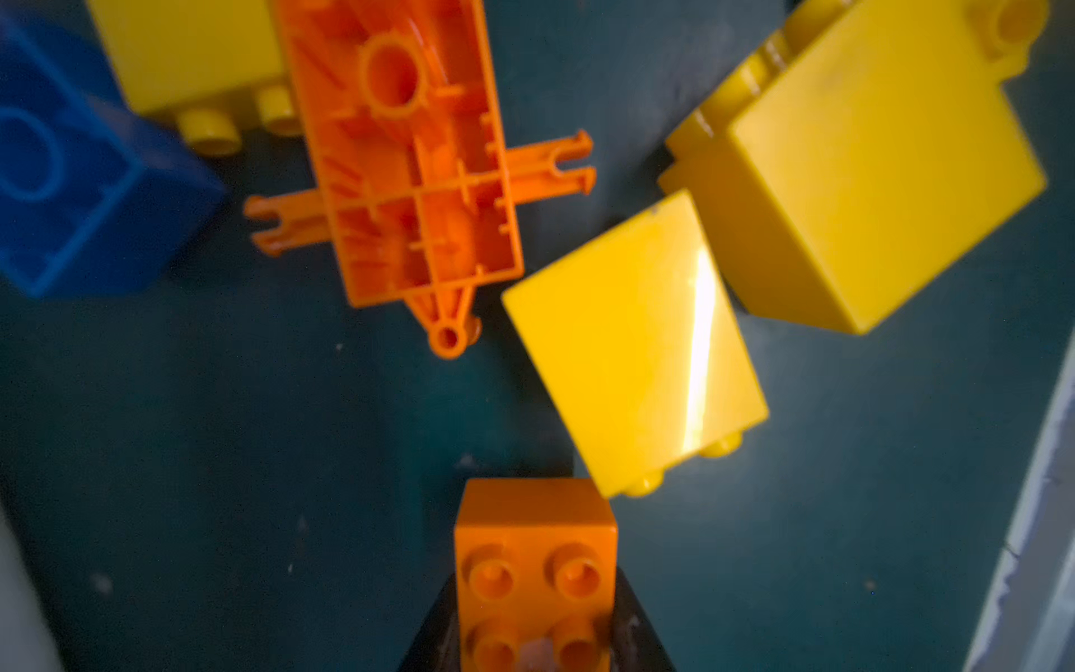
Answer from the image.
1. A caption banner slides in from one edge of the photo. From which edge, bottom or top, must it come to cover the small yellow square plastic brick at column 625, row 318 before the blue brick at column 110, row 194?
bottom
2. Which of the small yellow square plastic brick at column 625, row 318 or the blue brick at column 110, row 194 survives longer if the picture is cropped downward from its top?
the small yellow square plastic brick
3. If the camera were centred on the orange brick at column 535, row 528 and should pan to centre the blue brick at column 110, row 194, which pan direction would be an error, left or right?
right
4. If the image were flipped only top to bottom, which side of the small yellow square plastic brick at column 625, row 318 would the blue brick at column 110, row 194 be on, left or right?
left
